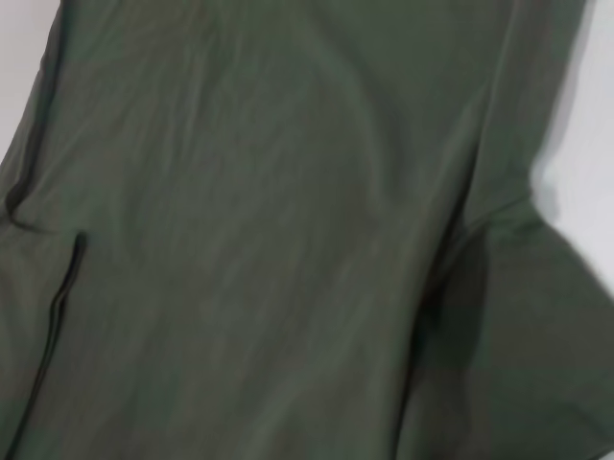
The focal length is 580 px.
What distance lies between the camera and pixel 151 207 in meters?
0.386

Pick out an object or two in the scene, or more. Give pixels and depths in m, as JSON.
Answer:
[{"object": "shirt", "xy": [270, 220], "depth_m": 0.326}]

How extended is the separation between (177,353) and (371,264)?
119 mm

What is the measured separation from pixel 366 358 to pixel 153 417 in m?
0.123

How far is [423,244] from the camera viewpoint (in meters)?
0.262

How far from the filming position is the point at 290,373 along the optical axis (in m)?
0.271

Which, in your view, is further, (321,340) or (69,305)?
(69,305)

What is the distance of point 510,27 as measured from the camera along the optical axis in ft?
0.977

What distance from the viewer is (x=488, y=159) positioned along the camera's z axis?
0.264 meters

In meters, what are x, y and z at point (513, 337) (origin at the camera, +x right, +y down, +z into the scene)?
(0.079, 0.042, 0.229)

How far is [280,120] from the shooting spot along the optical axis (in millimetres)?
362

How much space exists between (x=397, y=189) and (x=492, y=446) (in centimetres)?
12.8

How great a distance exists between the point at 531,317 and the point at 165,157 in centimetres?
27.1

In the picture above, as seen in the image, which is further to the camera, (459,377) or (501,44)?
(501,44)

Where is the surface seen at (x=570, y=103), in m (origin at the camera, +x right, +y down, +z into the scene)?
(0.117, -0.058, 0.266)

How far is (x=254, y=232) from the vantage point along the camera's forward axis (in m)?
0.328

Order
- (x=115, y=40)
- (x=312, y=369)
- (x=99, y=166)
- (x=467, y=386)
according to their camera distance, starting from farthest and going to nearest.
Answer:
(x=115, y=40)
(x=99, y=166)
(x=312, y=369)
(x=467, y=386)

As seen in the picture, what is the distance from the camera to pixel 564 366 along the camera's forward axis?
21.6 centimetres
